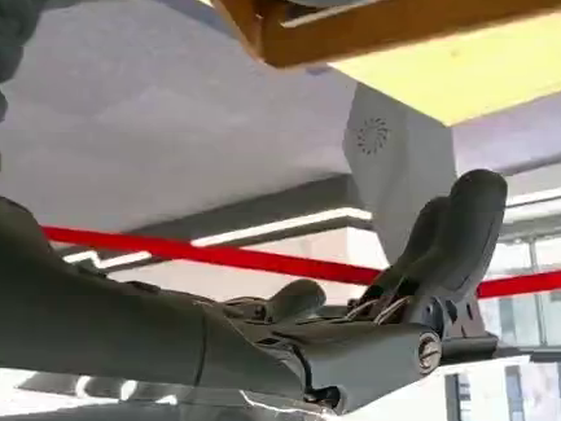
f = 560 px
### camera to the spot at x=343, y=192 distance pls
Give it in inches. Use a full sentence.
In camera coordinates, the spot at x=343, y=192 has a depth of 120.8 inches.

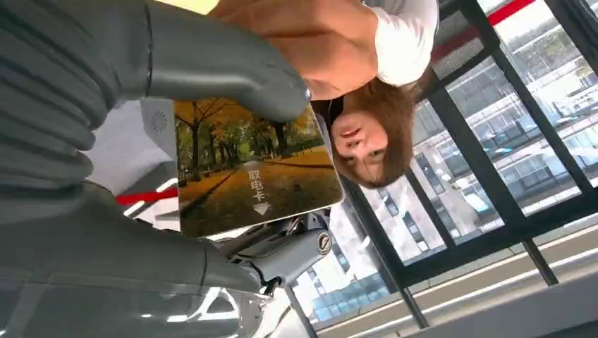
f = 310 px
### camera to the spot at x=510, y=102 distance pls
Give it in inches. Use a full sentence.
In camera coordinates, the spot at x=510, y=102 has a depth of 108.6 inches.

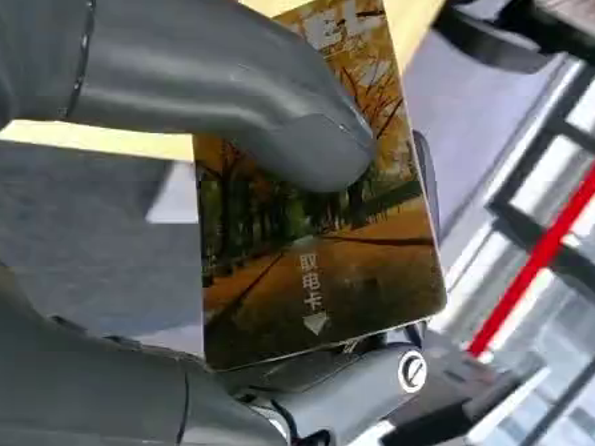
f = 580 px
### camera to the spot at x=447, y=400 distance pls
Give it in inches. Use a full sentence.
In camera coordinates, the spot at x=447, y=400 has a depth of 43.6 inches.

